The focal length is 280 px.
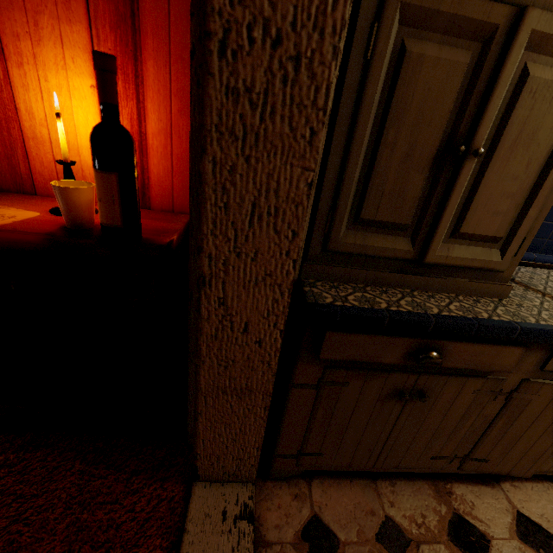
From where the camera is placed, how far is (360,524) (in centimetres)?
98

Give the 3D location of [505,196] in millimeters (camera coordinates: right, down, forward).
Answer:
(631, -220, 760)

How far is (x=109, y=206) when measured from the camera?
77cm

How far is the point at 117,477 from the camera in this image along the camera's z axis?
1.01m

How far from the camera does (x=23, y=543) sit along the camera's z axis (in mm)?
823

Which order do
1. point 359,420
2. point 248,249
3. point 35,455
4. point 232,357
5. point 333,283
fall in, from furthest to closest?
point 35,455, point 359,420, point 333,283, point 232,357, point 248,249

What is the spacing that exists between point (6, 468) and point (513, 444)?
6.05ft

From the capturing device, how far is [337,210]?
0.76 m

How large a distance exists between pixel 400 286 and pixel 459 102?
1.64ft

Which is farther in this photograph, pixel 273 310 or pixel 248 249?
pixel 273 310

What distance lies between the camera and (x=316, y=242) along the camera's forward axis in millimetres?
805

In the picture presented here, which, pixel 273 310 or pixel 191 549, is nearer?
pixel 273 310

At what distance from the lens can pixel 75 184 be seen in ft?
2.99

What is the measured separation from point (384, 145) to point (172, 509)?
4.30 ft

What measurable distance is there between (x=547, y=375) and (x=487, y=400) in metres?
0.20

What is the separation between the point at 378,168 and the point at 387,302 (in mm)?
362

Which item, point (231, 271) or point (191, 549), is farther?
point (191, 549)

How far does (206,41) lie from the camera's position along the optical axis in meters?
0.45

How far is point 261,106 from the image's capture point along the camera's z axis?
19.5 inches

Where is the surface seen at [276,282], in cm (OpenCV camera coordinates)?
(0, 1, 66)

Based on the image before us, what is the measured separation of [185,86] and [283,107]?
29.8 inches

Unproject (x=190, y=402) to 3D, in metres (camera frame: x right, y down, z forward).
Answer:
(-0.32, 0.47, 1.03)

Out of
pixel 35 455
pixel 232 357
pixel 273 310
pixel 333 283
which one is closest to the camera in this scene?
pixel 273 310
